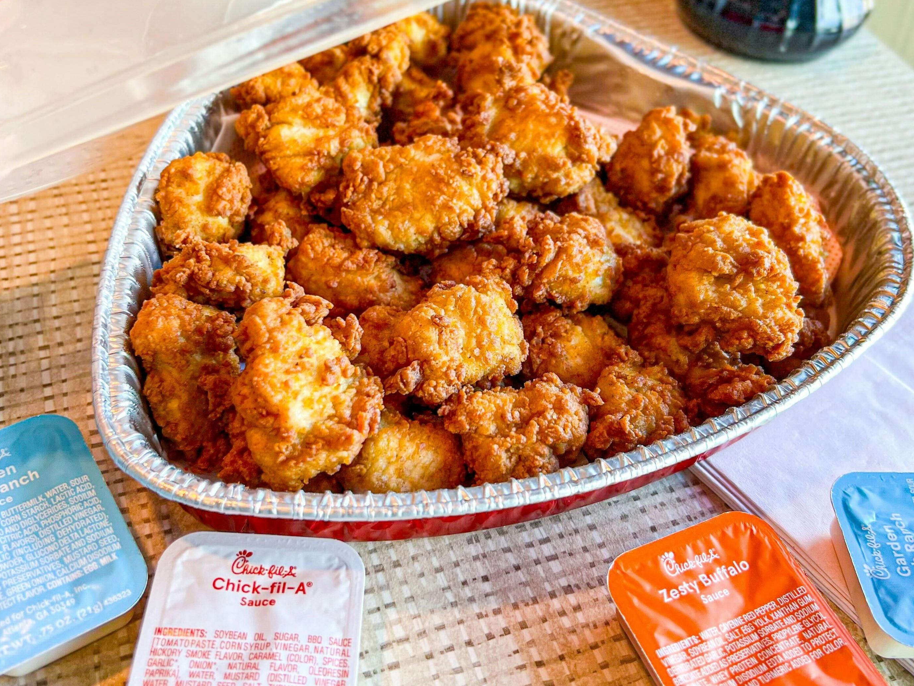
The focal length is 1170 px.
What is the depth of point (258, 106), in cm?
36.4
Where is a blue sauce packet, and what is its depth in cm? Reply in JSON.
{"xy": [10, 551], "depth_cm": 29.6}
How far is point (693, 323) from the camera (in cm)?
33.3
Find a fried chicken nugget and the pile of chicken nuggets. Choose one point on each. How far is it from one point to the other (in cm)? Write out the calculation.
Fried chicken nugget: pixel (300, 390), depth ~ 29.2 cm
Pile of chicken nuggets: pixel (463, 272), depth ~ 35.2 cm
Offset in the image plane ~ 5.0 cm
Depth offset = 35.2 - 29.2 = 6.0 cm
Distance = sqrt(offset in the image plane**2 + depth offset**2) = sqrt(5.0**2 + 6.0**2) = 7.8 cm
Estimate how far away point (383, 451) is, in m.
0.302
